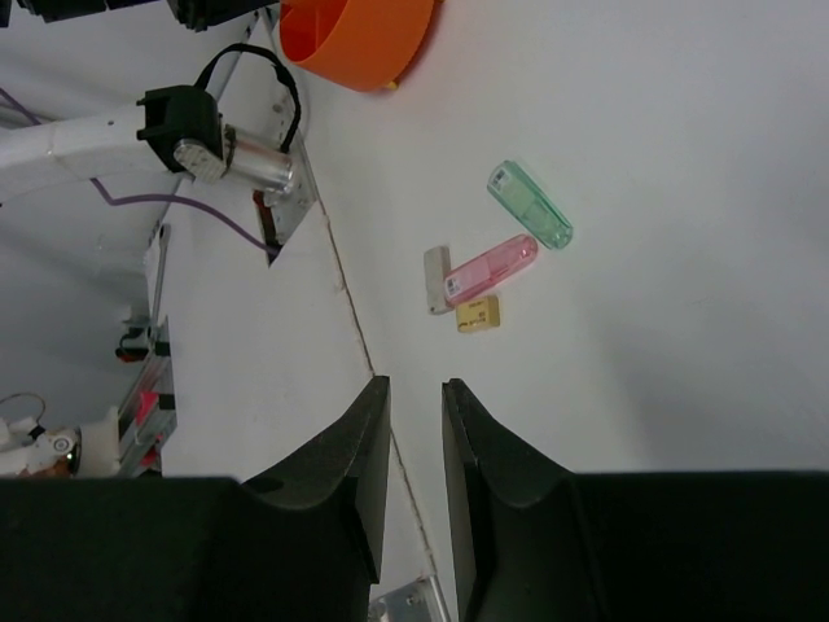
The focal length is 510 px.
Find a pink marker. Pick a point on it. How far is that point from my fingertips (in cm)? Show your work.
Where the fingertips would meet: at (414, 391), depth ≈ 14.9 cm
Pink marker: at (479, 275), depth ≈ 38.4 cm
Ahead = object depth − fingertip depth = 38.4 − 14.9 = 23.5 cm
Right of the fingertips ≈ 4.5 cm
Down from the fingertips ≈ -5.3 cm
Distance = √(ahead² + right² + down²) = √(23.5² + 4.5² + (-5.3)²) = 24.5 cm
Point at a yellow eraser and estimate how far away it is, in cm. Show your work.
Pixel: (479, 314)
Edges: (455, 318), (499, 310)
Size in the image = √((499 − 455)² + (318 − 310)²) = 45 px
Physical size ≈ 3.5 cm
Distance = focal length × physical size / size in the image = 510 × 3.5 / 45 = 39.7 cm
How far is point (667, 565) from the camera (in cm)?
3.0
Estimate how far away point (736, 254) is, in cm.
26.7
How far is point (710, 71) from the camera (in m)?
0.286
